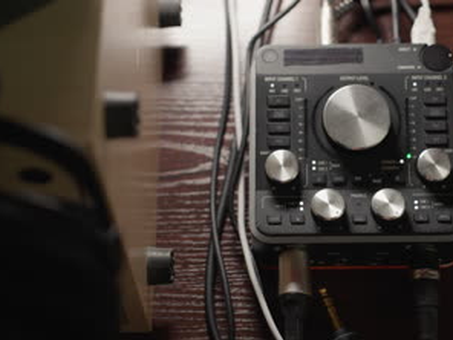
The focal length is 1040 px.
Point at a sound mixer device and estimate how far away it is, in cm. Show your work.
Location: (357, 152)
Edge pixels: (271, 46), (443, 259)
Size in pixels = sqrt((443 - 271)^2 + (259 - 46)^2) = 274 px
Actual size ≈ 16.2 cm
Depth = focal length * actual size / size in pixels = 1040 * 16.2 / 274 = 61.5 cm
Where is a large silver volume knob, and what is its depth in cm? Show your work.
Location: (357, 117)
Edge pixels: (325, 106), (389, 127)
Size in pixels = sqrt((389 - 325)^2 + (127 - 106)^2) = 67 px
Actual size ≈ 4.0 cm
Depth = focal length * actual size / size in pixels = 1040 * 4.0 / 67 = 62.1 cm
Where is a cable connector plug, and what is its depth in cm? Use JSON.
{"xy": [294, 294], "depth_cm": 60.7}
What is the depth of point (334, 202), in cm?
60.1
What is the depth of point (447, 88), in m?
0.624
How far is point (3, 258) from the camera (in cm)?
42.5
